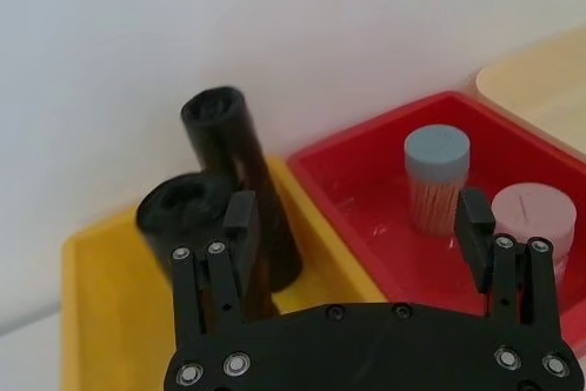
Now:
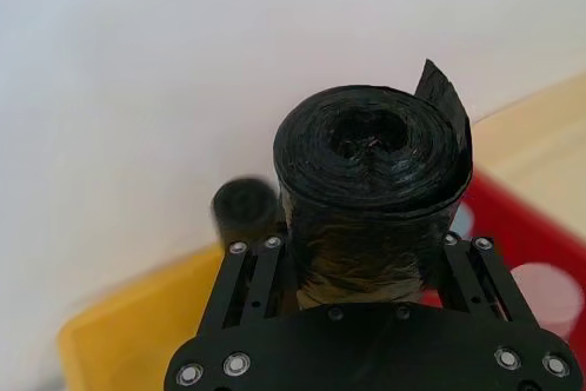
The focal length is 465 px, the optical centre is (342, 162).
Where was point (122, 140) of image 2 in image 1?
[105, 53]
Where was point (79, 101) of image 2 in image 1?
[58, 10]
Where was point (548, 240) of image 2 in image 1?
[559, 165]
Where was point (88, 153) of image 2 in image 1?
[73, 64]
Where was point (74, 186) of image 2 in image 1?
[63, 96]
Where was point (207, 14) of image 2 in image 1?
out of view
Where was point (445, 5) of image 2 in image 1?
out of view
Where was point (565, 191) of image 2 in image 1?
out of view
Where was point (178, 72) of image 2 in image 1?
out of view
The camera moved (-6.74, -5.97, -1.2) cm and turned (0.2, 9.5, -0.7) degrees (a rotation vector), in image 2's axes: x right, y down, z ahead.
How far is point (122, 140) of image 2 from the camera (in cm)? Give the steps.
In image 1: (105, 53)
Lens distortion: small
Without the rotation = (105, 53) rotated by (-0.2, -9.5, 0.7) degrees = (0, 39)
Shift in x = 0 - 122 = -122 px
Pixels from centre = 0 - 342 = -342 px
Depth = (focal length * move right - pixels from centre * move ahead) / shift = (465 * (-6.74) - (-342) * (-1.2)) / (-122) = (-3134.1 - 410.4) / (-122) = -3544.5 / (-122) = 29.1 cm
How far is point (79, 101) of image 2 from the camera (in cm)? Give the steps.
In image 1: (58, 10)
Lens distortion: small
Without the rotation = (58, 10) rotated by (-0.2, -9.5, 0.7) degrees = (-58, -12)
Shift in x = -58 - 79 = -137 px
Pixels from centre = -58 - 342 = -400 px
Depth = (focal length * move right - pixels from centre * move ahead) / shift = (465 * (-6.74) - (-400) * (-1.2)) / (-137) = (-3134.1 - 480) / (-137) = -3614.1 / (-137) = 26.4 cm
